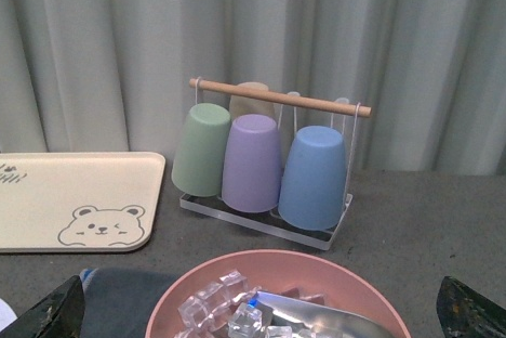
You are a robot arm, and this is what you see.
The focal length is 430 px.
Can you estimate how long the pale green cup @ [198, 163] is? Answer in mm.
Answer: 123 millimeters.
Please report the distance between the lens and the pale green cup @ [198, 163]. Answer in mm.
Answer: 559 millimeters.
